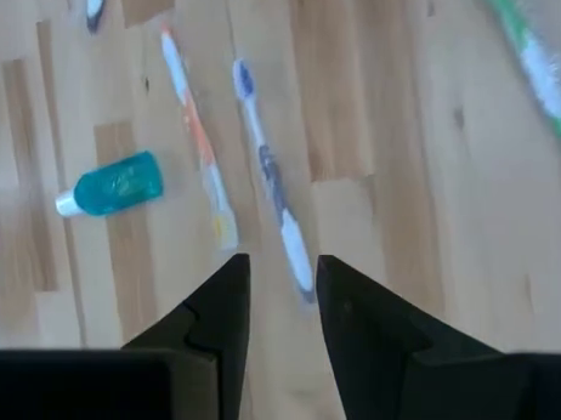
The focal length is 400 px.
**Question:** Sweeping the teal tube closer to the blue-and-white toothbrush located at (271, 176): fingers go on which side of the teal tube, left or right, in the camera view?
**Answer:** left

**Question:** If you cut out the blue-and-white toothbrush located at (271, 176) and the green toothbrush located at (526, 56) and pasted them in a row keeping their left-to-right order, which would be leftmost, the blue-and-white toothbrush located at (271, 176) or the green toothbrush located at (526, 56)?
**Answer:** the blue-and-white toothbrush

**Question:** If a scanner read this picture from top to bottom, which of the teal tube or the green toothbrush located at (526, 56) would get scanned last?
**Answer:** the teal tube

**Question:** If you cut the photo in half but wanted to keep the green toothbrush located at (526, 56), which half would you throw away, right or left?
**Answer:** left

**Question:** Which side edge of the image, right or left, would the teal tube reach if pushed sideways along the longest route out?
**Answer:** right

